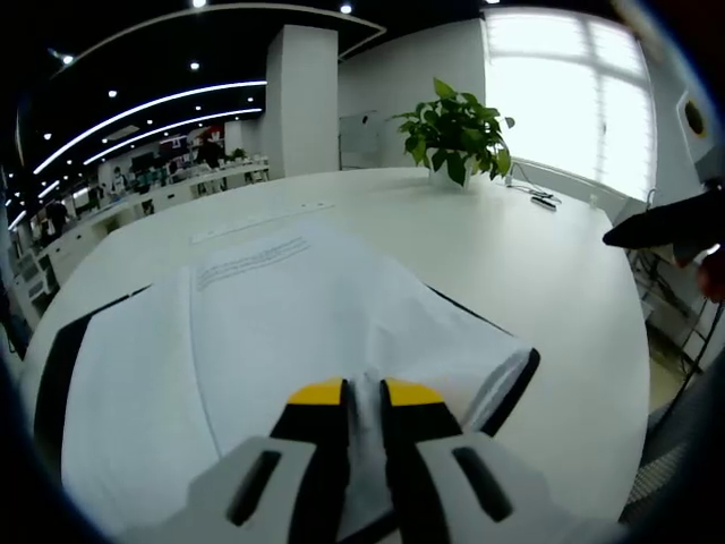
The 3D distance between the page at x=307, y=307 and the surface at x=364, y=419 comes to ten centimetres.
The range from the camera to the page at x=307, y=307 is eighteen centimetres.
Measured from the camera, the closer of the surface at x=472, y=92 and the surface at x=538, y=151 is the surface at x=538, y=151.
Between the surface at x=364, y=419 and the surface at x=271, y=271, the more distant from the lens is the surface at x=271, y=271.
